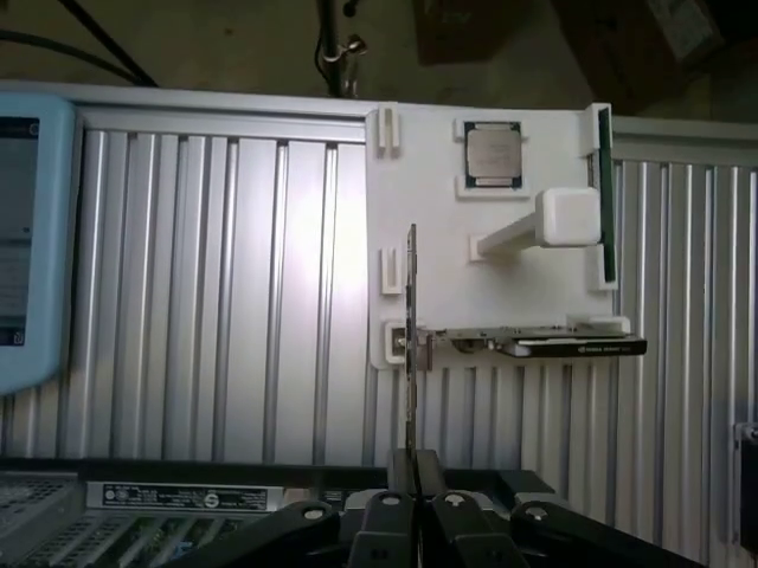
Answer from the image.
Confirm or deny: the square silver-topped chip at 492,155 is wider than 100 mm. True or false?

False.

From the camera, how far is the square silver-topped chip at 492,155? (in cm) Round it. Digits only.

36

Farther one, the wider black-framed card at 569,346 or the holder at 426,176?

holder

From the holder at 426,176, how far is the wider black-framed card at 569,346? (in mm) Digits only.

167

